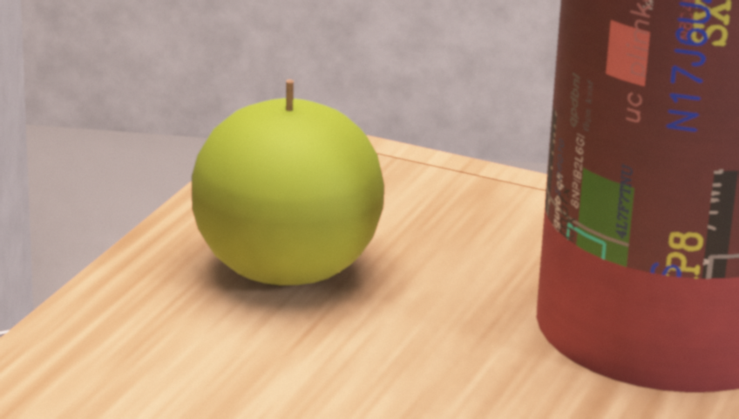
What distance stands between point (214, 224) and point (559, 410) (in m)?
0.13

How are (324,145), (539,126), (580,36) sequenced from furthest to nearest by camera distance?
(539,126), (324,145), (580,36)

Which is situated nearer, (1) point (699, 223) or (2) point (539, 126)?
(1) point (699, 223)

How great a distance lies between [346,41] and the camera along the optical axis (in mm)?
3636

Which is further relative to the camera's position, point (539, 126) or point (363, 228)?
point (539, 126)

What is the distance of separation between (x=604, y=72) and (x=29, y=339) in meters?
0.20

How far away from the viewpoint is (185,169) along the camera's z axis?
3627mm

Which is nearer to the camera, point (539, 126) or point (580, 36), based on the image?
point (580, 36)

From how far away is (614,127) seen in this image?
2.078ft

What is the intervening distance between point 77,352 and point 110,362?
12 millimetres

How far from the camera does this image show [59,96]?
3737 mm

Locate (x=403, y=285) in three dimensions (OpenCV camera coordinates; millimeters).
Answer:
(11, 25, 717)

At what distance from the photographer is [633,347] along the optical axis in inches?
25.95

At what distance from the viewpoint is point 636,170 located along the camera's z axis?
63.4 cm

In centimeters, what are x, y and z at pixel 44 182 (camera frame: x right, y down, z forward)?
(-53.9, -4.6, 356.7)

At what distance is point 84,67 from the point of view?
3.71 m

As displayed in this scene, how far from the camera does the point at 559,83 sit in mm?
655

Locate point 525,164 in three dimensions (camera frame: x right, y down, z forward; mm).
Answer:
(269, -77, 3693)

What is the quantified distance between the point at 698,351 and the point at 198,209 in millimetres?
167

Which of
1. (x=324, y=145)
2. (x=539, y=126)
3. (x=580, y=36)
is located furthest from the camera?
(x=539, y=126)

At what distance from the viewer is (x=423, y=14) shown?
3600mm

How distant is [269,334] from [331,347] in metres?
0.02

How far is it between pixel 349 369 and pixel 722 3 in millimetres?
163
